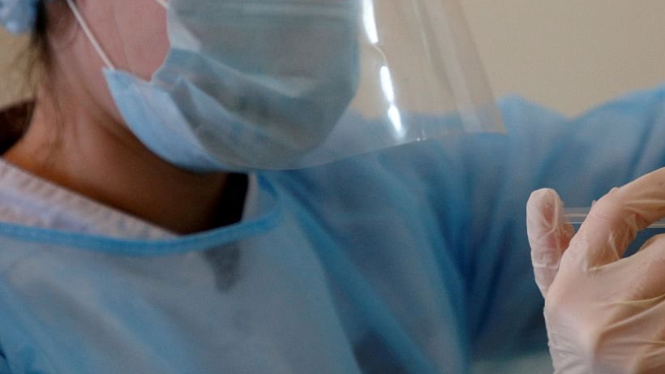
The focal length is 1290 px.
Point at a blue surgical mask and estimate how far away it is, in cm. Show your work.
Location: (241, 79)
Edges: (114, 97), (359, 60)
Size in the image = √((359 − 114)² + (97 − 60)²) = 248 px
Actual size ≈ 11.9 cm
Depth = focal length × actual size ÷ size in the image = 1290 × 11.9 ÷ 248 = 61.9 cm
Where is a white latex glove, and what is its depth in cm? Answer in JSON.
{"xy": [645, 323], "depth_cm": 53.2}
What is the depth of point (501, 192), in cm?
77.0
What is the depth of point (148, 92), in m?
0.617
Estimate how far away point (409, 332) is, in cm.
72.5
